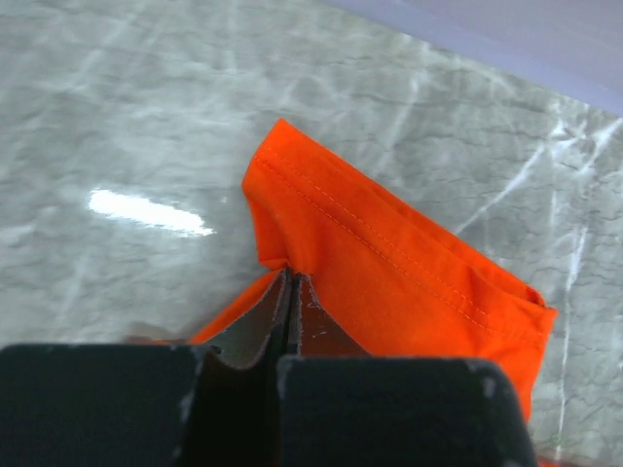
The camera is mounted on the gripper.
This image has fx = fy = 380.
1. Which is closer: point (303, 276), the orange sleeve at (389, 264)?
Point (303, 276)
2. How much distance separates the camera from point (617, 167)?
186 mm
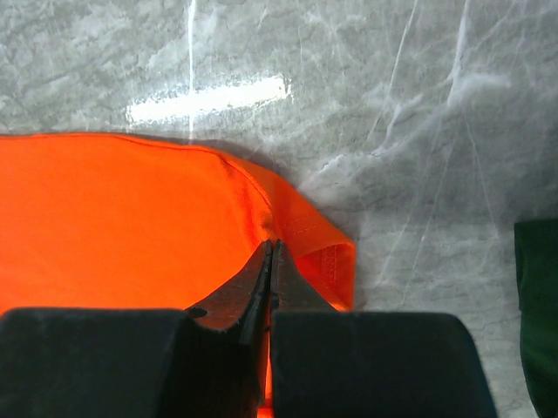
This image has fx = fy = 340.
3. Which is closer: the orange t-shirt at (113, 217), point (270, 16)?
Point (270, 16)
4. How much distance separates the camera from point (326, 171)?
166 mm
